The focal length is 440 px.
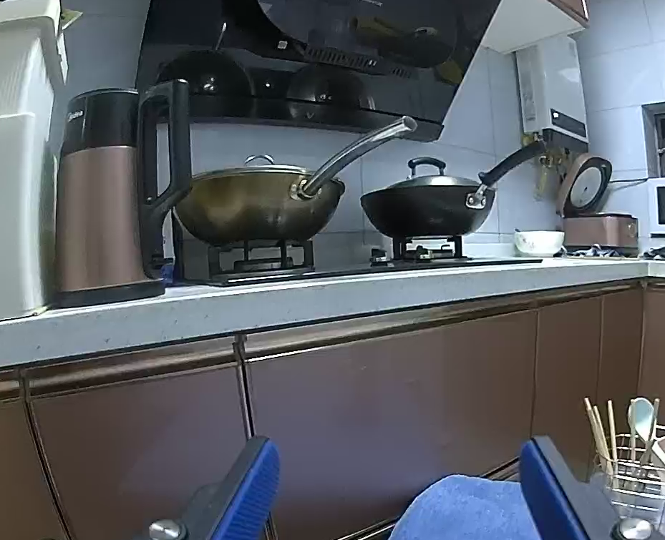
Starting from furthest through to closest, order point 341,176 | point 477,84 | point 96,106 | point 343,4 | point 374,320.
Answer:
point 477,84 > point 341,176 > point 343,4 > point 374,320 > point 96,106

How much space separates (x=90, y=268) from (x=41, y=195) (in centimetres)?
12.7

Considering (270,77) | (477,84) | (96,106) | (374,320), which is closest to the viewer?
(96,106)

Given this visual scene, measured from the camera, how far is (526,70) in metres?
1.53

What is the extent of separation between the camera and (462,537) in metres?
0.49

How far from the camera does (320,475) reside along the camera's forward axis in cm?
54.6

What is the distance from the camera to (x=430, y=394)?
63.8 cm

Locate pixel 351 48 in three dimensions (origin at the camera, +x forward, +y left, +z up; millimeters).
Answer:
(859, -25, 475)

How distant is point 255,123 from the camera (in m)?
1.09

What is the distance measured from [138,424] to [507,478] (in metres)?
0.68

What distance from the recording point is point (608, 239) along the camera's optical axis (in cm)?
141.4

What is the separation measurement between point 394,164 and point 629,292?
77.3 centimetres

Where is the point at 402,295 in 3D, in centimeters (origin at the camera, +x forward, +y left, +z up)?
(59.7, -9.6, -3.4)

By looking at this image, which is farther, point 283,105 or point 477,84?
point 477,84

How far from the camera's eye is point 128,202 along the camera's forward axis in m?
0.48

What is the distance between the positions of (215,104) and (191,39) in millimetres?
190

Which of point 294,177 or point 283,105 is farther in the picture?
point 283,105

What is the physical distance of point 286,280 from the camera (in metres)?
0.61

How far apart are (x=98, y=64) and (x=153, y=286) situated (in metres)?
0.71

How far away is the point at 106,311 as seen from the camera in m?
0.42

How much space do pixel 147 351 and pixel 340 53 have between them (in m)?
0.70

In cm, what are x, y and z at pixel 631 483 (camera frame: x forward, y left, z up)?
(38.4, -34.7, -24.6)

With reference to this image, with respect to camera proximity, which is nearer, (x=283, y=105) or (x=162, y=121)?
(x=162, y=121)
